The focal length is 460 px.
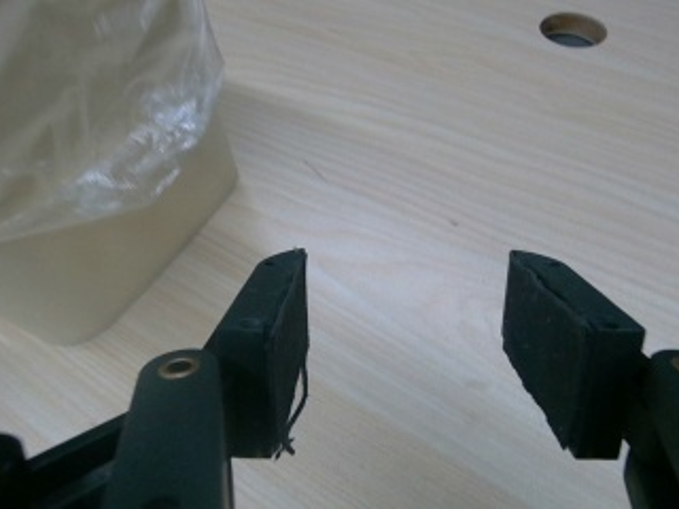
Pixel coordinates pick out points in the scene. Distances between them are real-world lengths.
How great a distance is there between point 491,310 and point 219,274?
139 mm

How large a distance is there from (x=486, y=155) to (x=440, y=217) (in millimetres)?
57

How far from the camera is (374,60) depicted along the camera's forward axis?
13.35 inches

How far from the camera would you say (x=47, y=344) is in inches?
9.16

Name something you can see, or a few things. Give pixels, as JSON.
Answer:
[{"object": "clear plastic bag", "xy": [47, 117]}]

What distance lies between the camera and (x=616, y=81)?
11.95 inches

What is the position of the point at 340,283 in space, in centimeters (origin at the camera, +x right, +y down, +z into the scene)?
(0.1, 1.5, 23.5)

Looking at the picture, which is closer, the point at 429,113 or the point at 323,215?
the point at 323,215

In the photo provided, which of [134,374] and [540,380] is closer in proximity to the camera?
[540,380]

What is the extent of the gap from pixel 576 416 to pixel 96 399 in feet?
0.685

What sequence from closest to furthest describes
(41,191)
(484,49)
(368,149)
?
(41,191)
(368,149)
(484,49)

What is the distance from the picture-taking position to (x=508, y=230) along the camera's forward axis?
0.799 ft

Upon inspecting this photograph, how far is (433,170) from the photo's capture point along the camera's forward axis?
273mm

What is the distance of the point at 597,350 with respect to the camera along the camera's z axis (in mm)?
68

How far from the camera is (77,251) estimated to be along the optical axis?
0.195m

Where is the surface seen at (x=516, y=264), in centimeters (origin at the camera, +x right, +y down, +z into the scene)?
(3.6, 0.2, 9.2)

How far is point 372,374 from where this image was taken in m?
0.208

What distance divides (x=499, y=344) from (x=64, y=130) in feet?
0.638
